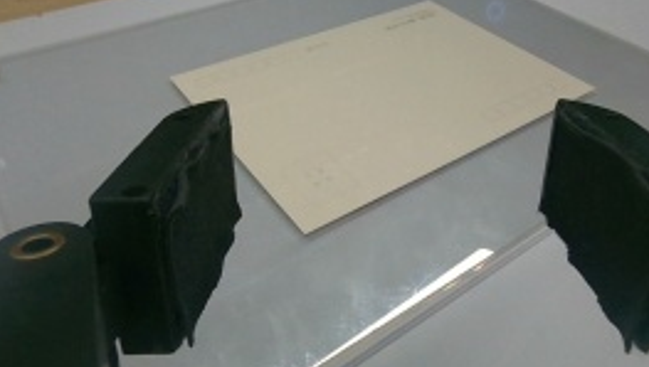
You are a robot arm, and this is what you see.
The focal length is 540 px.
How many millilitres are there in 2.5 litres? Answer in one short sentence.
There are 2500 millilitres in 2.5 litres.

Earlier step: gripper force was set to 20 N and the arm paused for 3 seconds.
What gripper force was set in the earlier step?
The gripper force was set to 20 N.

Who is nearer to the camera, the spot at (455, 237) or the spot near (82, 126)?
spot at (455, 237)

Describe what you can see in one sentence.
A flat cream-coloured rectangular sheet with faint markings lies on a shiny grey surface, with two dark gripper fingers in the foreground.

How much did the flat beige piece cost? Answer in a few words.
Can't tell from the photo.

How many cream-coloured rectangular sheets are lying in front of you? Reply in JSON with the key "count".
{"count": 1}

